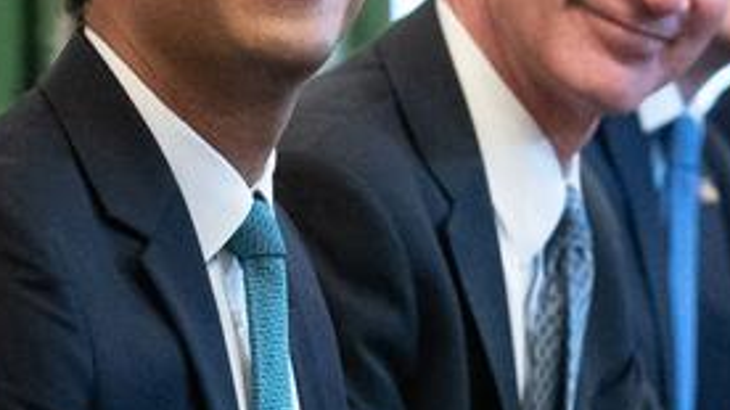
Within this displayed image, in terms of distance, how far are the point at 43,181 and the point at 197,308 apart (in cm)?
15

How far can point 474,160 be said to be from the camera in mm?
2627

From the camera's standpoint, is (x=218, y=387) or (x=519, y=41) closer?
(x=218, y=387)

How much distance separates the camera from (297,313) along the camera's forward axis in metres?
2.21

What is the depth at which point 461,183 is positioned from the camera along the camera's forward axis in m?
2.59

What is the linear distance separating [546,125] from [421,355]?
345 millimetres

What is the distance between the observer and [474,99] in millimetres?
2703

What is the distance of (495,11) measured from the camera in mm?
2795

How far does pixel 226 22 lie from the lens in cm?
214

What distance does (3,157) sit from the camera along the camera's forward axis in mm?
2027

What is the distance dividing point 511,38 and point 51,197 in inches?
33.9

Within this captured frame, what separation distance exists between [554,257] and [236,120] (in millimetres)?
637

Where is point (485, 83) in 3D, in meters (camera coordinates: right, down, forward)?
(0.12, -0.12, 2.72)

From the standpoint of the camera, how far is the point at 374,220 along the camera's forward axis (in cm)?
246

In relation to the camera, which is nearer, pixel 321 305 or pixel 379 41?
pixel 321 305

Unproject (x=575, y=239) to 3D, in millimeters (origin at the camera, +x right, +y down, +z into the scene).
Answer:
(203, 33, 2715)

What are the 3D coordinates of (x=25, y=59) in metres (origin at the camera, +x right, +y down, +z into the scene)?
(-0.52, -0.22, 4.28)

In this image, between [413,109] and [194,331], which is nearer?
[194,331]

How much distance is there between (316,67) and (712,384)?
1.17 m

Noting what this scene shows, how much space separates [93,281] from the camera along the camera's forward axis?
6.53 ft

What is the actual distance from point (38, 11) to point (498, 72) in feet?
5.38
